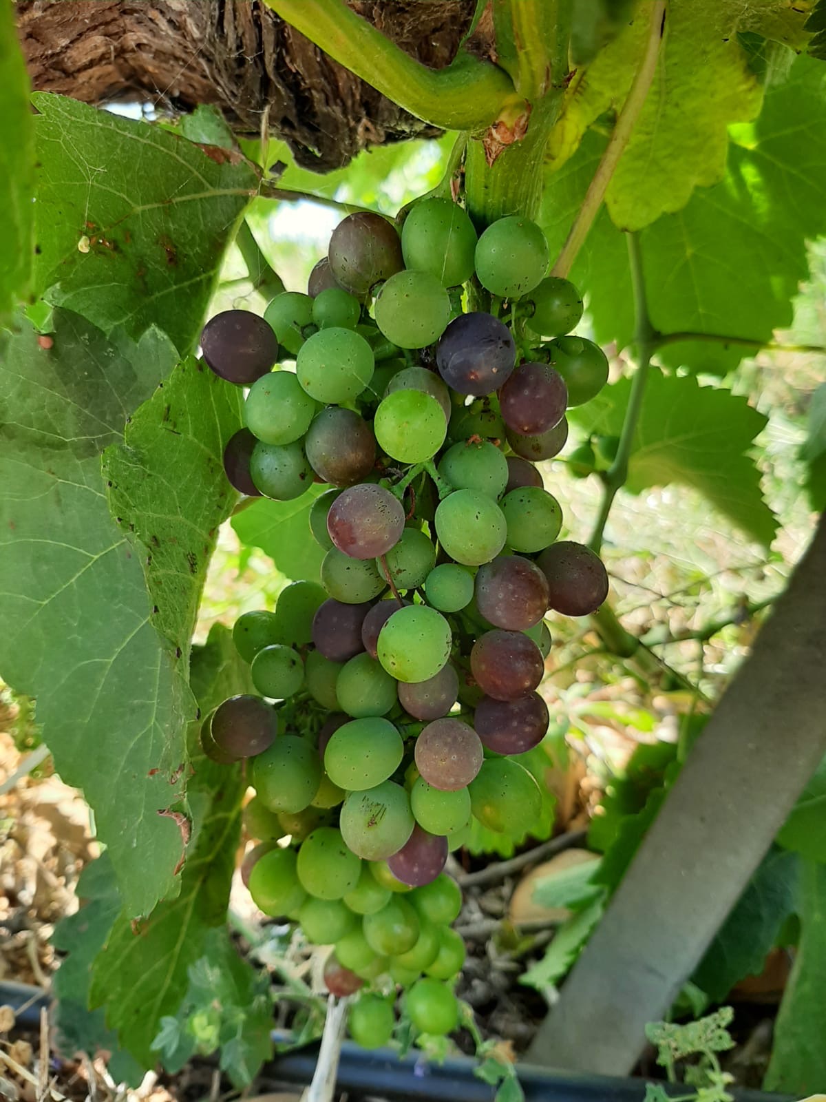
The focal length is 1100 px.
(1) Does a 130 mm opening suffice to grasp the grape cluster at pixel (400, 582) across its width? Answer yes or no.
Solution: yes
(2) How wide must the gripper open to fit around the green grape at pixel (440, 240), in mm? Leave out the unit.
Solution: 14
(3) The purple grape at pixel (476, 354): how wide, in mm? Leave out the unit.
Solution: 15
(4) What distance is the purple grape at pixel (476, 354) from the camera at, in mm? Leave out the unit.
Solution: 201
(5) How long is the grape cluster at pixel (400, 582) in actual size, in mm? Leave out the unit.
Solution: 169
